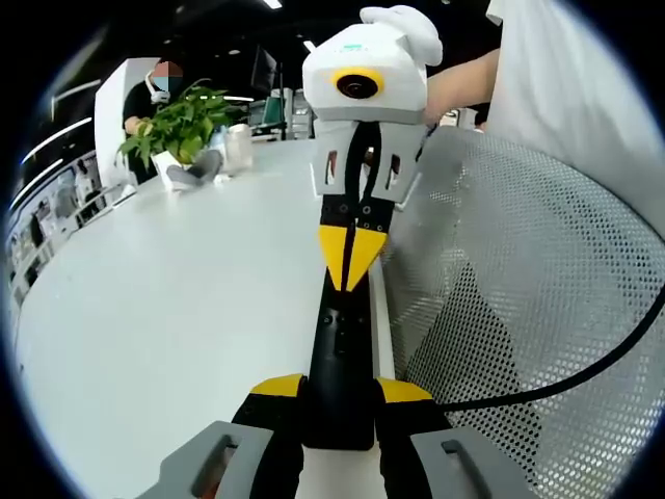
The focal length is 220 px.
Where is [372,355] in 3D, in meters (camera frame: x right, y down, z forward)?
(0.019, 0.058, 0.141)

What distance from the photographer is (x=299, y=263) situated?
0.221 m

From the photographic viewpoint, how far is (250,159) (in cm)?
54.7

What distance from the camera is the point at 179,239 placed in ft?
0.843

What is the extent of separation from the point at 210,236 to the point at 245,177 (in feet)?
1.032

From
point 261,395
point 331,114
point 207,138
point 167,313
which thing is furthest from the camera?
point 207,138

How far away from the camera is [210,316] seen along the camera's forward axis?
16.1 centimetres

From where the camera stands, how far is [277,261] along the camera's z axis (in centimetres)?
22.3

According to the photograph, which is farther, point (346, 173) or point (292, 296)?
point (292, 296)

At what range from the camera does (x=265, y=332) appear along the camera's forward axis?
0.508ft

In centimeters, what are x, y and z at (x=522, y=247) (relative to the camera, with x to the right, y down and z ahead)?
(12.6, -1.5, 11.8)

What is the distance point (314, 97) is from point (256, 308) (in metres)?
0.165

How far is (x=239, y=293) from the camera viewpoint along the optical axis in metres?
0.184

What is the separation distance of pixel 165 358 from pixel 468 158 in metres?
0.325

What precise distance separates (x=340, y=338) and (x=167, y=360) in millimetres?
140

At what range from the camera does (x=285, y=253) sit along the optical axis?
23.5 cm

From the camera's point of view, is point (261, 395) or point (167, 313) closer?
point (261, 395)

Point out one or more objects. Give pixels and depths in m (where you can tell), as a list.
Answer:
- black remote [341,360]: 0.120 m
- perforated chair [540,301]
- white bench [156,344]
